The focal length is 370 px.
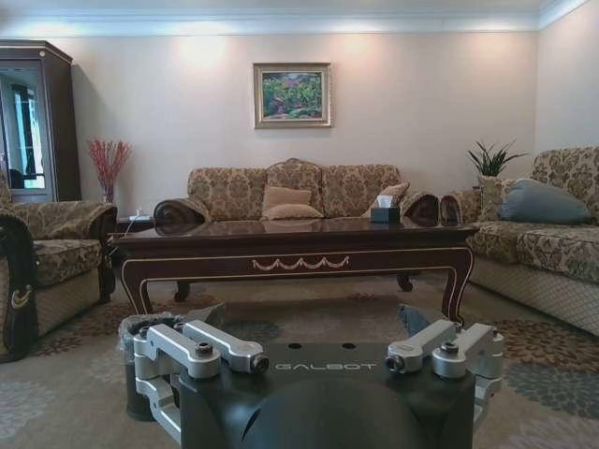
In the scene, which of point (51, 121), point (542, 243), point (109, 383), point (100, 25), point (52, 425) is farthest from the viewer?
point (100, 25)

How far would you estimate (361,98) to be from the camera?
3.812 metres

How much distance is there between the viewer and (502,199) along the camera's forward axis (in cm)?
251.4

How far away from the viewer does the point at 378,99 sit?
381.8 centimetres

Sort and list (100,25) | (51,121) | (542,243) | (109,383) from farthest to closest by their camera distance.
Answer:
(100,25) > (51,121) > (542,243) > (109,383)

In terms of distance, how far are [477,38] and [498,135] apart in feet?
3.395

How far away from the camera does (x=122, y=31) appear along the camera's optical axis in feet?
11.987

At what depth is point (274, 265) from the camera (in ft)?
5.711

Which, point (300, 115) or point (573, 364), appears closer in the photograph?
point (573, 364)

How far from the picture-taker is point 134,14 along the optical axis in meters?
3.622

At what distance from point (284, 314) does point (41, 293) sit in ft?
4.051

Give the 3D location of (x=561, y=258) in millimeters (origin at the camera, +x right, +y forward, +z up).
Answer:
(1234, 1681, -144)

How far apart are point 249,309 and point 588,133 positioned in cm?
343.1

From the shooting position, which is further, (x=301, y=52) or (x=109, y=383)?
(x=301, y=52)

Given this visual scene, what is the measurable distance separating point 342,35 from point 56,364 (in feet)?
12.150

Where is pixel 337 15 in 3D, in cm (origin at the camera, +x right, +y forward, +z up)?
(43.8, 373.0, 217.7)

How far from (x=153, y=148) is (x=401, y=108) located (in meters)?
2.604

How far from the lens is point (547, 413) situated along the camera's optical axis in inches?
43.98

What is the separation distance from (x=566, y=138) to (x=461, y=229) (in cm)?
276.5

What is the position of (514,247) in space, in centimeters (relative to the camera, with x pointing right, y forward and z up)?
(122.5, 203.0, -11.1)

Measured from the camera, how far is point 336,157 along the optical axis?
3855 mm

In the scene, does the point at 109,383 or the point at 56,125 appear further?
the point at 56,125

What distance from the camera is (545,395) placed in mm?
1216
